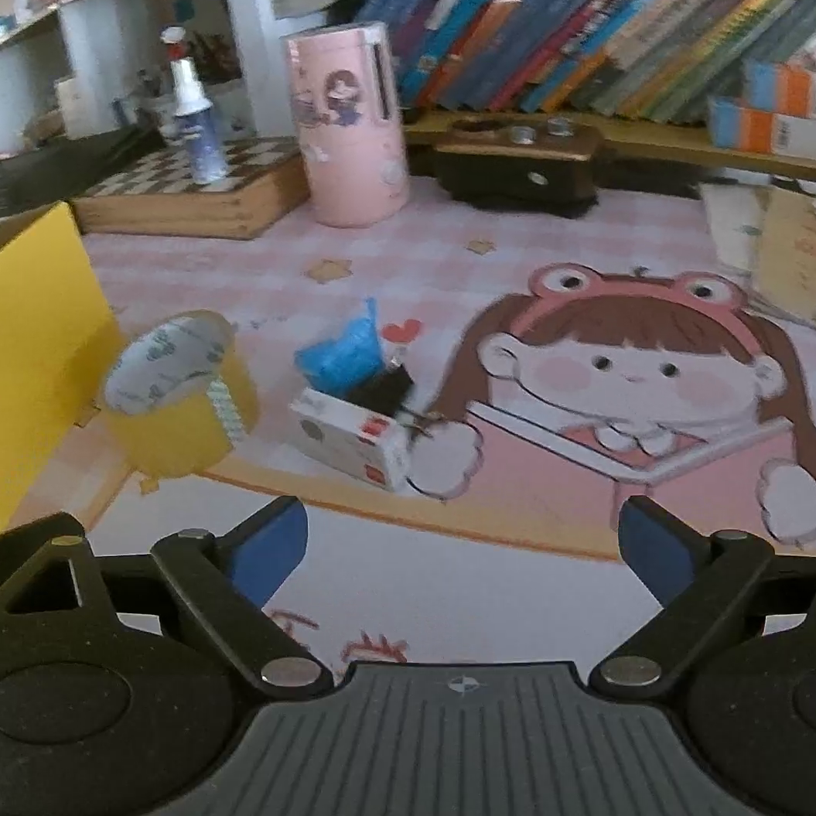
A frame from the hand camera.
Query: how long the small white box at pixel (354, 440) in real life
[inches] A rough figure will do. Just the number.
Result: 2
